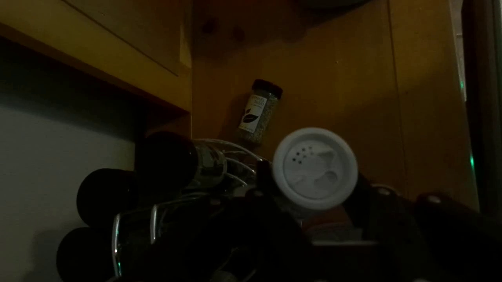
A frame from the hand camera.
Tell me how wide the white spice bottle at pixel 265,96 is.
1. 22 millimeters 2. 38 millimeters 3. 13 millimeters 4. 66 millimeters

2. 38 millimeters

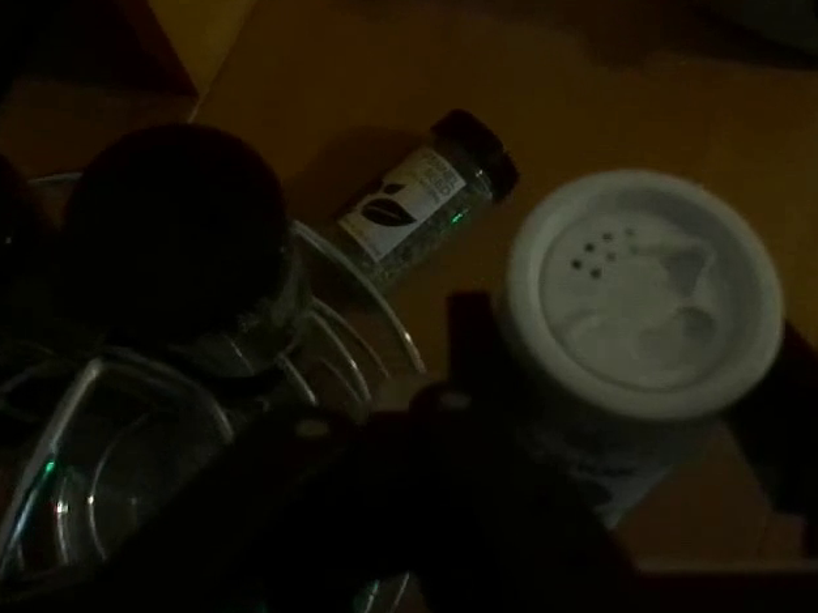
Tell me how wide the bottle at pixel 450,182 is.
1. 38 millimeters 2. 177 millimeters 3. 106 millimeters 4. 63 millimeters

1. 38 millimeters

